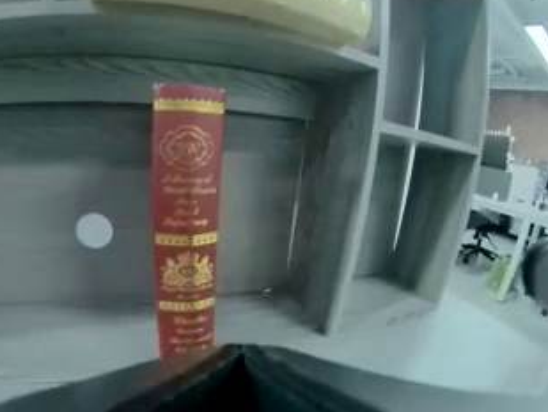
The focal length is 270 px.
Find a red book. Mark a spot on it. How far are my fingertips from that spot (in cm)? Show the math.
Where the fingertips would meet: at (263, 337), depth ≈ 11.0 cm
Red book: at (185, 221), depth ≈ 18.9 cm
Forward = object depth − fingertip depth = 18.9 − 11.0 = 7.9 cm
Right of the fingertips ≈ -5.1 cm
Down from the fingertips ≈ -4.9 cm
Total distance = √(forward² + right² + down²) = √(7.9² + (-5.1)² + (-4.9)²) = 10.6 cm
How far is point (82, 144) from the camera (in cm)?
29.0
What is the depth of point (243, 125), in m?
0.348
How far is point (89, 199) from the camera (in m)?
0.311
